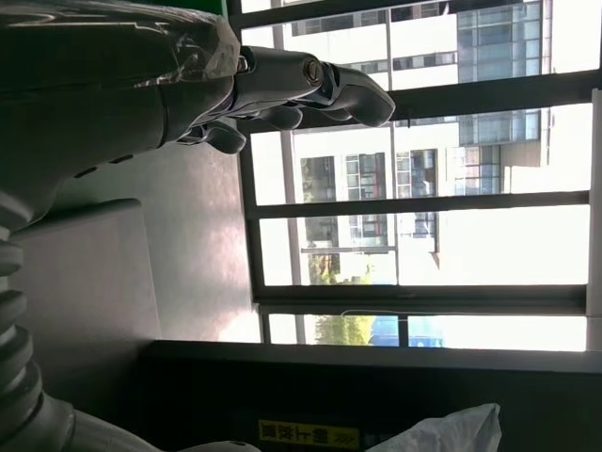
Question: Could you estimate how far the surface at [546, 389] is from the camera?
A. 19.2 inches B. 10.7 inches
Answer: B

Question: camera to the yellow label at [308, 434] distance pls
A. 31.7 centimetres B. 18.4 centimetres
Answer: A

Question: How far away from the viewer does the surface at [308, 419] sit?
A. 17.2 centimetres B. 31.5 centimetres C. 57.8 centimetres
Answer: B

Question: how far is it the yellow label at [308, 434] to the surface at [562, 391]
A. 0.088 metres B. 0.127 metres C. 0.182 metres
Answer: C

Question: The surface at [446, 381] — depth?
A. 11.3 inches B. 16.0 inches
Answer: A

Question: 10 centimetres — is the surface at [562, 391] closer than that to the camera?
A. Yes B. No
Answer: B

